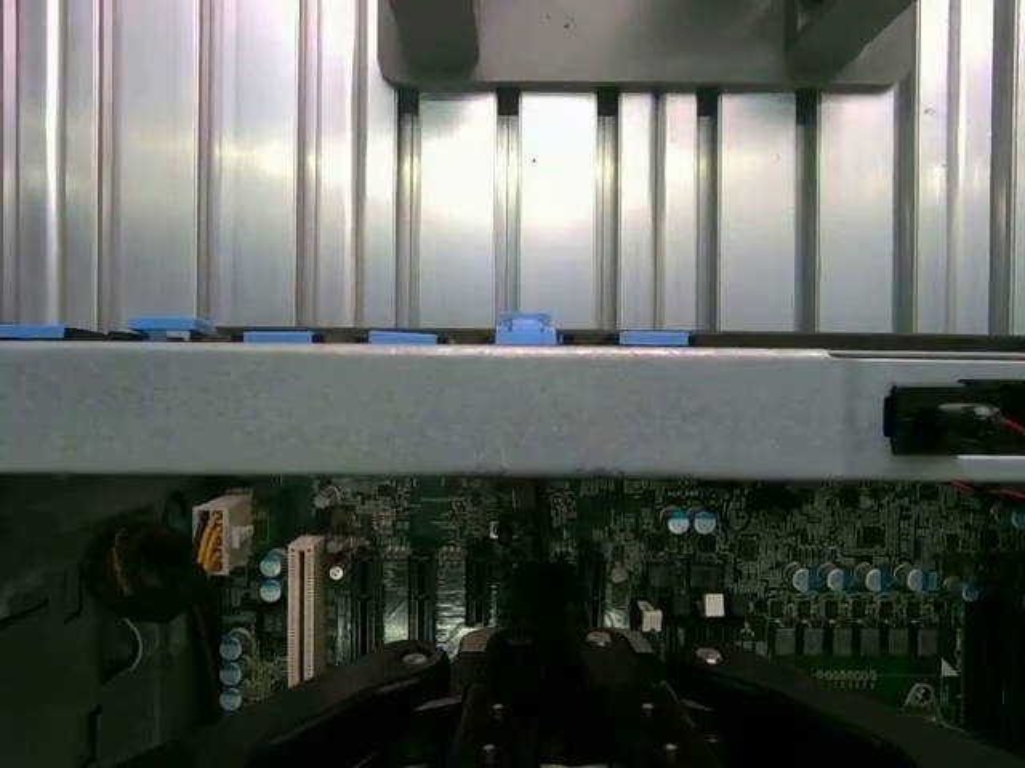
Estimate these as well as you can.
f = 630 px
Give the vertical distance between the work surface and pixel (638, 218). Roughly 0.0 centimeters
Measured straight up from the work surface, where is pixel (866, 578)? Roughly 2.9 centimeters
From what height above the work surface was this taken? Roughly 25.0 centimeters
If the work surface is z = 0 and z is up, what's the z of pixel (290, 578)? Roughly 3.2 centimeters
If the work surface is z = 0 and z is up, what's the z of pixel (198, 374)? Roughly 17.0 centimeters
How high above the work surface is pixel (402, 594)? Roughly 2.0 centimeters
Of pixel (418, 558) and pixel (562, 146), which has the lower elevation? Pixel (562, 146)
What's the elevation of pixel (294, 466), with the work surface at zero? Roughly 17.0 centimeters
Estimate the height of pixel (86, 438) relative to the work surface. Roughly 17.0 centimeters
